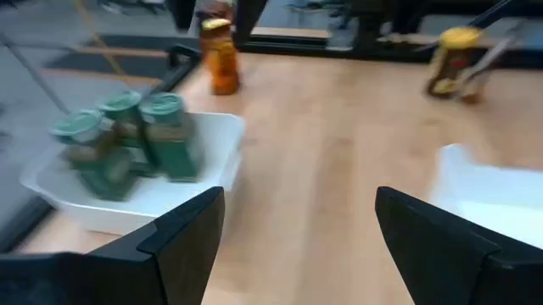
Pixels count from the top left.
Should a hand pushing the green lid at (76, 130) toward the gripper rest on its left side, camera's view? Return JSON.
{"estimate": "yes"}
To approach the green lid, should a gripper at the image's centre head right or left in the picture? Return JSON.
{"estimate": "left"}
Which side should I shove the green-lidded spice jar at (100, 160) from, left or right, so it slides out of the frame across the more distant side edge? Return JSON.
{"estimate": "left"}
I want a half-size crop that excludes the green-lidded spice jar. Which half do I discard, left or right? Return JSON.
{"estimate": "left"}
